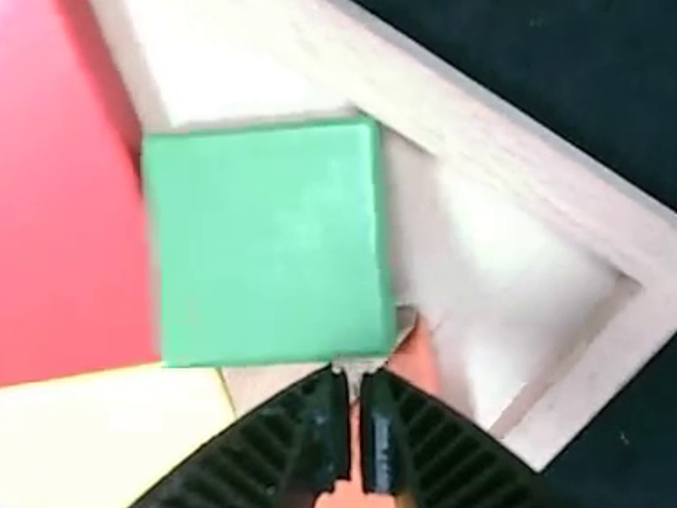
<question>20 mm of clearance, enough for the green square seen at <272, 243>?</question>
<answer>nope</answer>
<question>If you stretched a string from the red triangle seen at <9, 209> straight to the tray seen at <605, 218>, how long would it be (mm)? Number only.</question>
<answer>95</answer>
